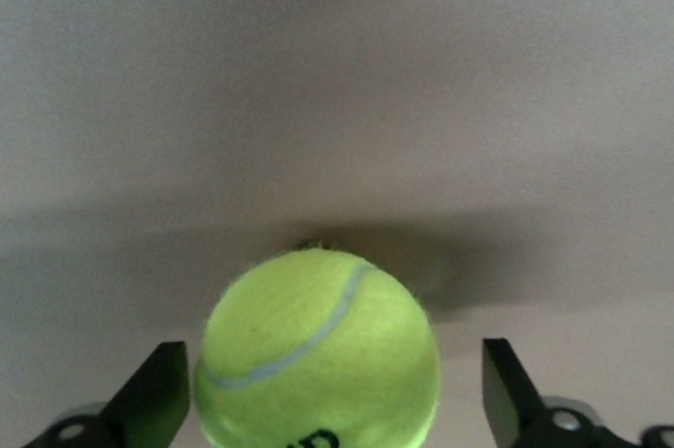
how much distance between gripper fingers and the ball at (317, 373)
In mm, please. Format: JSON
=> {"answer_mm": 49}
